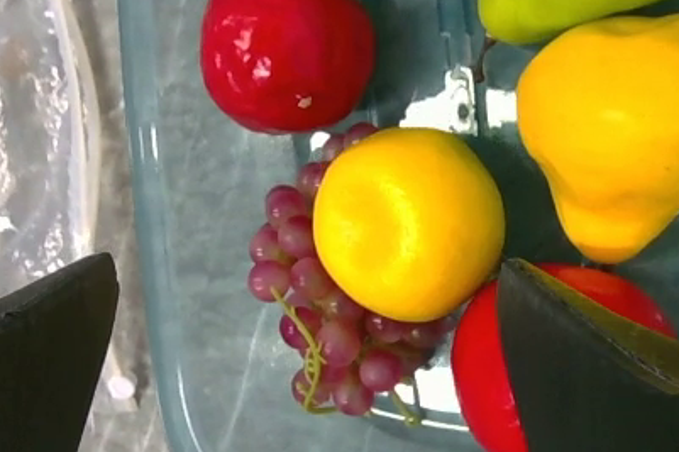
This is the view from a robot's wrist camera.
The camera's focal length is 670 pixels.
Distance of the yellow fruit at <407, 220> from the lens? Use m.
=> Approx. 0.23 m.
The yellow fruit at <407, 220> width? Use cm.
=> Approx. 7 cm.
